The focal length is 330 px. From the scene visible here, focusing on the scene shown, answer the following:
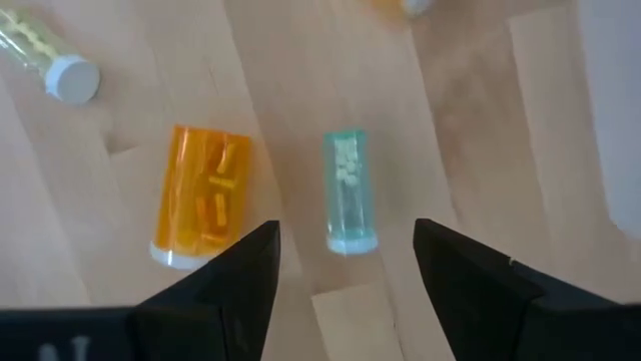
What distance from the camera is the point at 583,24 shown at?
0.547 feet

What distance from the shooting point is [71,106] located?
0.199 meters

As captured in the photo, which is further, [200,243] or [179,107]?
[179,107]

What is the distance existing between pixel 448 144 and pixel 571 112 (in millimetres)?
68

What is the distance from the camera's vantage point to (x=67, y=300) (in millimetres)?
226

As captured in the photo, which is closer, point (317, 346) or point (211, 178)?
point (211, 178)

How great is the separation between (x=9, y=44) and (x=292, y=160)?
0.603 feet

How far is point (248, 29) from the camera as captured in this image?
182 mm

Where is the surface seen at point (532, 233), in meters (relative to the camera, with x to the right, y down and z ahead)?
(0.127, 0.031, 0.190)

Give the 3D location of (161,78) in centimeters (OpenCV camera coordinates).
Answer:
(-9.4, -6.2, 19.1)

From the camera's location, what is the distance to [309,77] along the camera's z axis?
0.605ft

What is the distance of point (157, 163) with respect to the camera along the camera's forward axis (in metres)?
0.201

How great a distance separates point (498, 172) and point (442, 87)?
0.194 ft

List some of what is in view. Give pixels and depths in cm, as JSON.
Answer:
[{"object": "teal bottle", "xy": [350, 191], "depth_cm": 18.7}, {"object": "orange bottle", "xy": [205, 196], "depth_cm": 16.3}]

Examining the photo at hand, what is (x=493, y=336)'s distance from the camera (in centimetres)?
6.6

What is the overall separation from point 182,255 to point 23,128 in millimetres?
149

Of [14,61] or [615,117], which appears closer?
[615,117]

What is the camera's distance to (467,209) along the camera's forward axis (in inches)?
7.50
